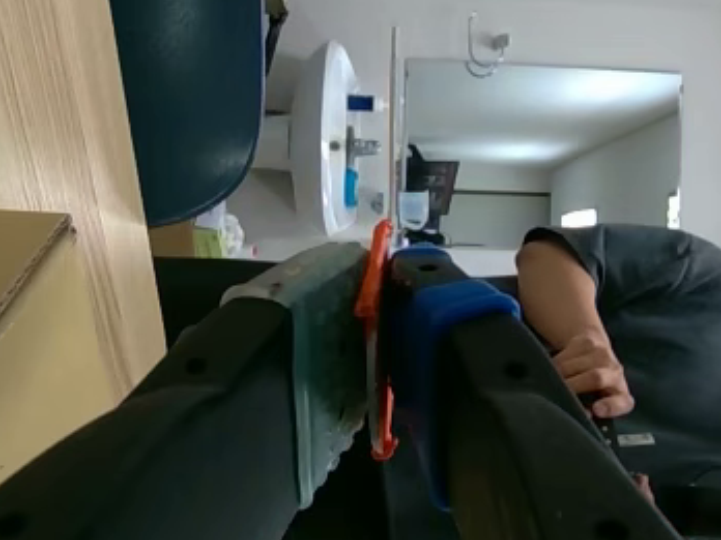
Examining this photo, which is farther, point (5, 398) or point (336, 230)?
point (336, 230)

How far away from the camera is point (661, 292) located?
1.078 meters

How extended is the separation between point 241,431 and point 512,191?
3.307m

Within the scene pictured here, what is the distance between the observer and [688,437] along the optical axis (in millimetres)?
1059

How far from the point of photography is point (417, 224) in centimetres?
284.7

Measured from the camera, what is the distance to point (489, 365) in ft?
0.295

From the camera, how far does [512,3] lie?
105.39 inches

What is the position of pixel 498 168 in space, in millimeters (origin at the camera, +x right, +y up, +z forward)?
(568, 417, 3289)

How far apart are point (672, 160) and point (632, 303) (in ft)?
5.785

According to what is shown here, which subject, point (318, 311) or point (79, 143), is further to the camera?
point (79, 143)

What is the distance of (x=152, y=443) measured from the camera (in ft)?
0.254

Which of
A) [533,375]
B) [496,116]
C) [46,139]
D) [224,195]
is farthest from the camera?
[496,116]

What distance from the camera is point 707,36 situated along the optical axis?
2579mm

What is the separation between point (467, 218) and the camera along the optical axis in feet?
10.962

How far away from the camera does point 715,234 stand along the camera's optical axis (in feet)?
8.535

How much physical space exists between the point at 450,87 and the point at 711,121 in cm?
90.7

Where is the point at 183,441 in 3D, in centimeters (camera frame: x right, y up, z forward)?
(-1.7, -1.6, 8.0)

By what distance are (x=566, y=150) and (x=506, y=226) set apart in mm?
399

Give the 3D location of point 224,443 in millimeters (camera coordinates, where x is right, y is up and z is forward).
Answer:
(-14, -18, 86)

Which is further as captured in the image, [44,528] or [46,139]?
[46,139]

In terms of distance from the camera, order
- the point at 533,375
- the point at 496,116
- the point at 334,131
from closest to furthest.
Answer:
the point at 533,375
the point at 334,131
the point at 496,116

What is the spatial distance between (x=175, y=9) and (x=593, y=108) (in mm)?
2571

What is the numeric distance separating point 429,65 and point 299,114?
602 millimetres
